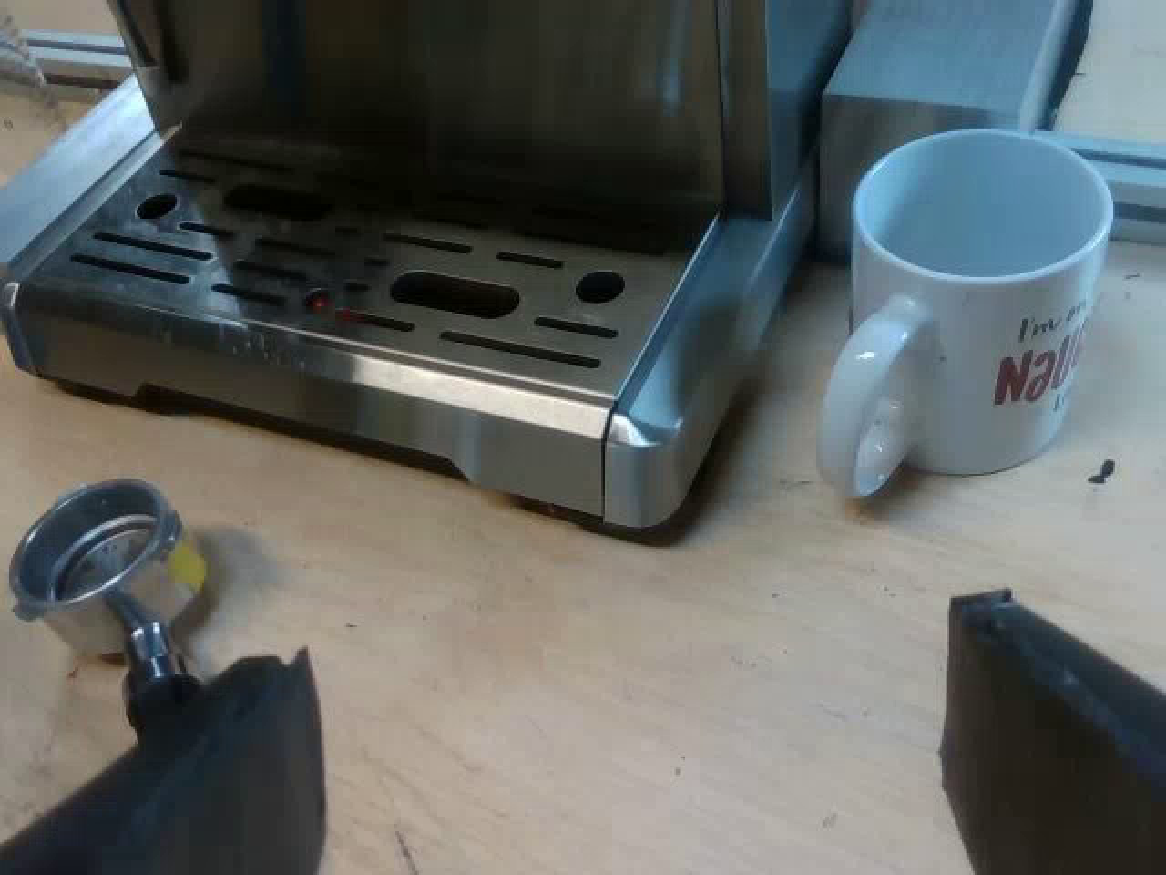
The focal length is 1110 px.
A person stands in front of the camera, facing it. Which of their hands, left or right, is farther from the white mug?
Right.
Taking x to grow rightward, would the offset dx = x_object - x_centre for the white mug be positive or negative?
Positive.
